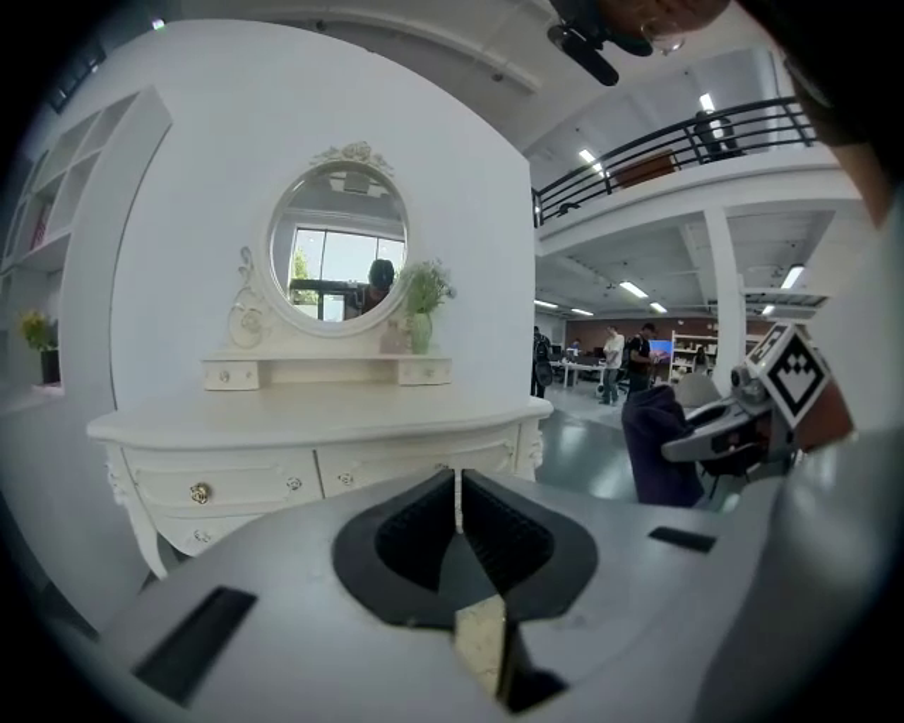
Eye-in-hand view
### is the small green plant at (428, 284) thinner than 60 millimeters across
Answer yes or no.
No

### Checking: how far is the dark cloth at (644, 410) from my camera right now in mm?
Approximately 172 millimeters

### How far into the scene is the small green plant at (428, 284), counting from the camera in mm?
Approximately 637 millimeters

